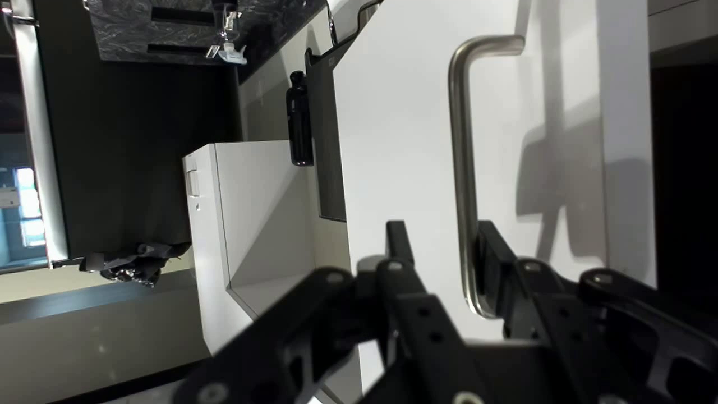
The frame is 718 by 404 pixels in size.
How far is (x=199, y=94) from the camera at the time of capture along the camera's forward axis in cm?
202.1

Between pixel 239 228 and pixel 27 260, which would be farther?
pixel 27 260

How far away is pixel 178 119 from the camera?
197.4 cm

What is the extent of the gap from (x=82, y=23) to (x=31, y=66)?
10.99 inches

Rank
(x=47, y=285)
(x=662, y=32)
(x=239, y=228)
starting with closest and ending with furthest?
(x=662, y=32)
(x=239, y=228)
(x=47, y=285)

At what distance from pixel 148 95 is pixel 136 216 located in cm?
56.5

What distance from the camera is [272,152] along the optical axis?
4.553ft

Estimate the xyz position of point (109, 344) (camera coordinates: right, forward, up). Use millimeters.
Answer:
(-1599, 2600, -897)

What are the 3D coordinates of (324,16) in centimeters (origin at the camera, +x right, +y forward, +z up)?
(-11.4, 123.3, 55.8)

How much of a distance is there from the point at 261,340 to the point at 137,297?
3.003 meters

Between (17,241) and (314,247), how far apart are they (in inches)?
158.60

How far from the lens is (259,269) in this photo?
137.8 cm

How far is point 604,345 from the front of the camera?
8.7 cm

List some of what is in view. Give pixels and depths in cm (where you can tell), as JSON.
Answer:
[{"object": "bent steel handle", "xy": [461, 134]}, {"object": "black fridge", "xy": [139, 163], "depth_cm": 189.4}]

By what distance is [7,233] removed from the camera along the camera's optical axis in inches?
154.55

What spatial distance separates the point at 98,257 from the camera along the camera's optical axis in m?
1.752

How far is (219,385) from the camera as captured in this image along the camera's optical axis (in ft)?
0.267

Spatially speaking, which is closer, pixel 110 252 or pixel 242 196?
pixel 242 196
